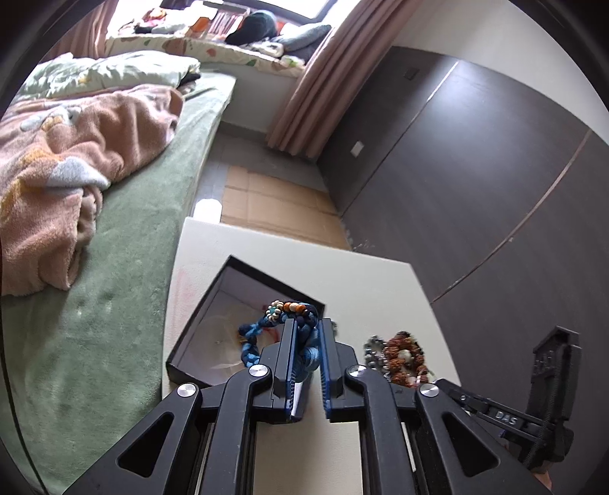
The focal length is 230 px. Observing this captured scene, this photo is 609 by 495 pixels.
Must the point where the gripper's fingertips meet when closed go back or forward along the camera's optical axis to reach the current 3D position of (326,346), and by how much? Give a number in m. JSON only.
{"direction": "back", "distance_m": 0.038}

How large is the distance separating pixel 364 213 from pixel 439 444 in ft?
3.910

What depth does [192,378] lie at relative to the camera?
0.125 meters

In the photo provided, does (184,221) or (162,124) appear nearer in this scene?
(184,221)

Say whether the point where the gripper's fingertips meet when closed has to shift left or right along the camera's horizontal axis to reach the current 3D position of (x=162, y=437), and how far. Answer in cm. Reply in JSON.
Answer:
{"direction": "left", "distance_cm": 4.2}

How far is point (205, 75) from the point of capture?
33.22 inches

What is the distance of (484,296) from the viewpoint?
57.0cm

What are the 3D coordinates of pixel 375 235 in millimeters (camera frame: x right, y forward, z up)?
(326, 1064, 140)

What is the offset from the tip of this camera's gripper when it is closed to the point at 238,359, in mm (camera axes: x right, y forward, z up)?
(-60, 61, -49)

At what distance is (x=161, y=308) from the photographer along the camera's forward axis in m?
0.197

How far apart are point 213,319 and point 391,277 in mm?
319

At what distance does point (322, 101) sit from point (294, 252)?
4.532 feet

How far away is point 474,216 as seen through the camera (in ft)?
2.066

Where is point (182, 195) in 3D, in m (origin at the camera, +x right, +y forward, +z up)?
(-0.188, 0.309, 0.105)

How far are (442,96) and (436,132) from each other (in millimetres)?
212

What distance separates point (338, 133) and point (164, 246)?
5.300 feet

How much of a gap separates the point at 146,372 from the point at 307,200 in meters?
1.270

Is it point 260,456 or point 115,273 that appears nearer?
point 260,456

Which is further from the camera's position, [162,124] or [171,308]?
[162,124]

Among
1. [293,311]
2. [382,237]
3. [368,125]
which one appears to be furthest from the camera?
[368,125]

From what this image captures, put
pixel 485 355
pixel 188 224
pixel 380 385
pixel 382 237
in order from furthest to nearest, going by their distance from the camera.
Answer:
pixel 382 237
pixel 485 355
pixel 188 224
pixel 380 385

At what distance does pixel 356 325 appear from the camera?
11.90 inches

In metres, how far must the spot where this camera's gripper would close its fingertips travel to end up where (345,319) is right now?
0.182

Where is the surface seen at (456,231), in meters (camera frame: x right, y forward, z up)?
(0.525, 0.691, 0.117)

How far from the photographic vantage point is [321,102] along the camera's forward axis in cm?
124.5

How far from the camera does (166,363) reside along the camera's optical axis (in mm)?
122

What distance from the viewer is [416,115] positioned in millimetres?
873
